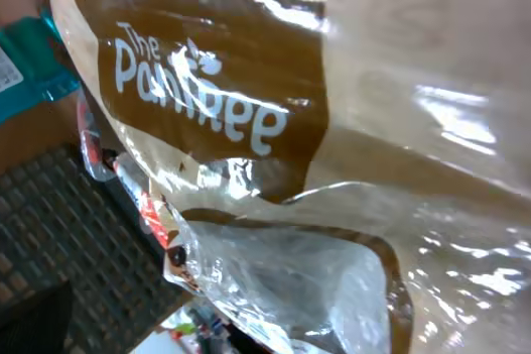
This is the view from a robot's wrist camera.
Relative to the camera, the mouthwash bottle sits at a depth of 220 millimetres.
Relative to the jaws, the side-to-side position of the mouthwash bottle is 152 millimetres left.
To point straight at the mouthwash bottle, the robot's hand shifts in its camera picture up.
